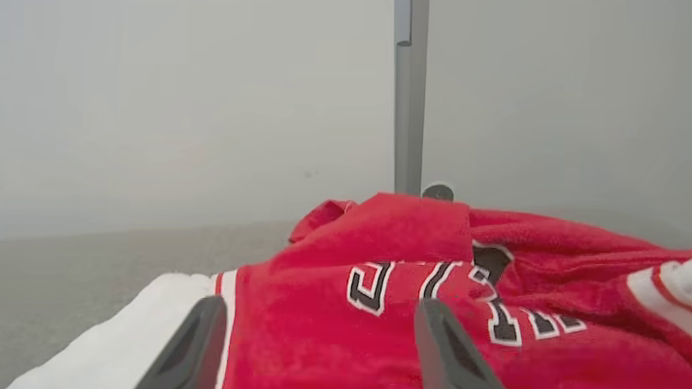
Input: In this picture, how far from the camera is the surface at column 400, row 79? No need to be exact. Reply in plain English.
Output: Along the camera's viewing axis, the surface at column 400, row 79 is 23 in out.
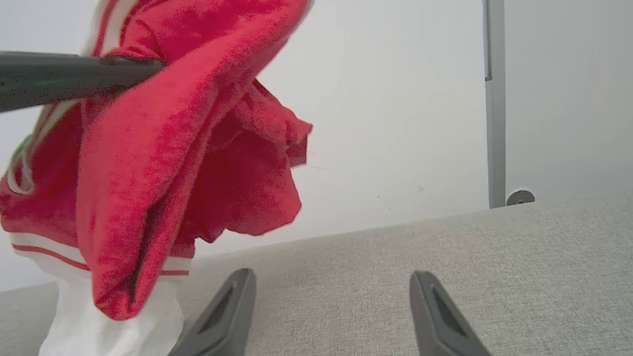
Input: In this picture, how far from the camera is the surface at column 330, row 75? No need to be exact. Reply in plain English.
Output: Along the camera's viewing axis, the surface at column 330, row 75 is 22 in out.
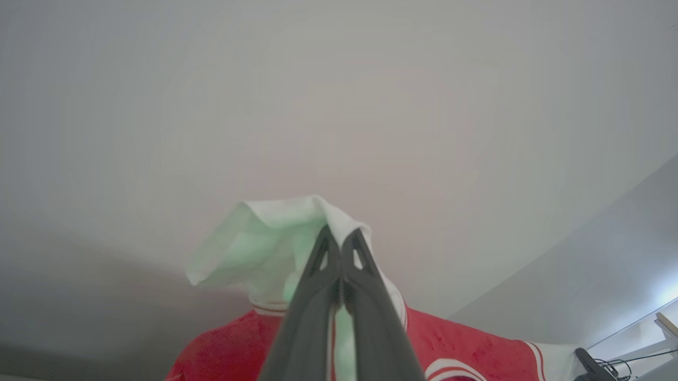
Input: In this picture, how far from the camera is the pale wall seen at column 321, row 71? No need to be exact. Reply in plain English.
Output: Along the camera's viewing axis, the pale wall seen at column 321, row 71 is 10 in out.
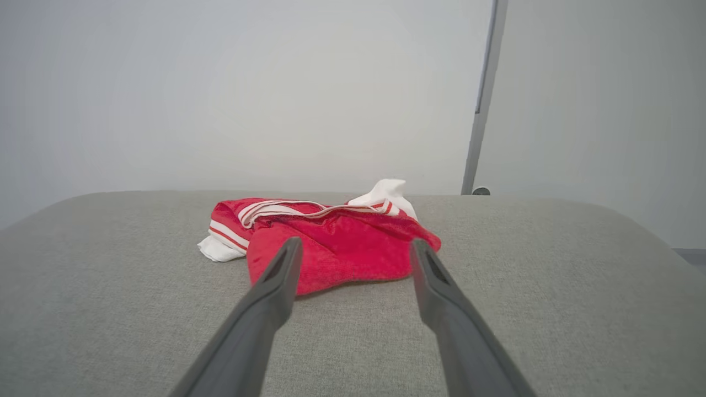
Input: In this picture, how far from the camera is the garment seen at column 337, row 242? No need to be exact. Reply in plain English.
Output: Along the camera's viewing axis, the garment seen at column 337, row 242 is 11 in out.
